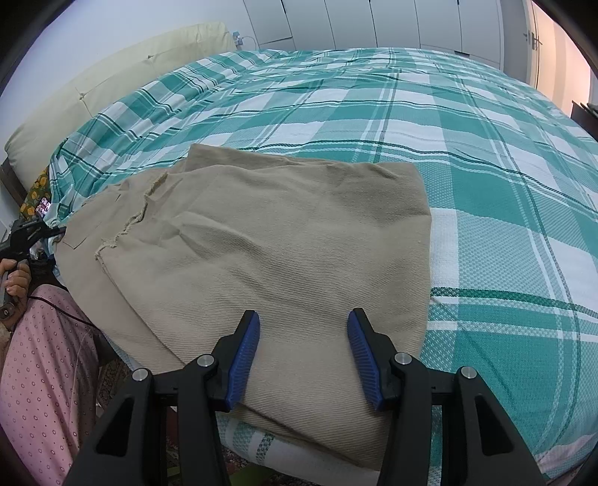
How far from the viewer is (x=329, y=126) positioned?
0.289 m

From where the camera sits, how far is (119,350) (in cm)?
13.2

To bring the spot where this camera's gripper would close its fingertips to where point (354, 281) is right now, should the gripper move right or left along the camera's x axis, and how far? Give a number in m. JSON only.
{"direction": "right", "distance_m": 0.028}

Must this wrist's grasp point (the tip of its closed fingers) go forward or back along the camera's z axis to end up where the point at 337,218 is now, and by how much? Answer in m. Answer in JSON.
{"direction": "forward", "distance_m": 0.030}

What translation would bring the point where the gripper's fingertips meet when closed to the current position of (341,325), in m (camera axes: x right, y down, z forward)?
(0.019, -0.001, -0.015)

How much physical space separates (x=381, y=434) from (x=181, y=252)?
0.179 metres

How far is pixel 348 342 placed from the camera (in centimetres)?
10.7

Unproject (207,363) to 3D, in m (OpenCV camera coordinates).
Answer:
(-0.035, 0.039, 0.073)

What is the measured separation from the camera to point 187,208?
0.659ft

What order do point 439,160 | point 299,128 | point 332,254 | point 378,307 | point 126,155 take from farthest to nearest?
point 126,155, point 299,128, point 439,160, point 332,254, point 378,307

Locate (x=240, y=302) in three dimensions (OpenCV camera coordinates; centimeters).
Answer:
(-3.6, 2.7, 13.1)

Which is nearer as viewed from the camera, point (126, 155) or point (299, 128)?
point (299, 128)

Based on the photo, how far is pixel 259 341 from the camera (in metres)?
0.115

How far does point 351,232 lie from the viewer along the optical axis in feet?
0.487

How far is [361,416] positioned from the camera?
0.250 ft

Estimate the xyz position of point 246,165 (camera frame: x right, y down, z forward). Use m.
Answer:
(-0.062, -0.101, 0.234)

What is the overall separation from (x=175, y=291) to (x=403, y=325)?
14.6cm

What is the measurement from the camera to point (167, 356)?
11.7cm

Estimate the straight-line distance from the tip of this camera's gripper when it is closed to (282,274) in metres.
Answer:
0.029

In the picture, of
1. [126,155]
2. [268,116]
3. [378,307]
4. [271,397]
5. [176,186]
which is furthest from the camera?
[126,155]

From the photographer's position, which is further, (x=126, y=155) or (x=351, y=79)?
(x=126, y=155)

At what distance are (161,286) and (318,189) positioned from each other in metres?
0.145

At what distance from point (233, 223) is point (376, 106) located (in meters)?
0.314

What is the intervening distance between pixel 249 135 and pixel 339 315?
34.1 centimetres

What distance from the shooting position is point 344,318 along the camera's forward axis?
0.116 m

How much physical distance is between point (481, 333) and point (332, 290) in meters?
0.093

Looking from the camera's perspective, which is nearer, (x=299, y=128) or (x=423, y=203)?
(x=423, y=203)
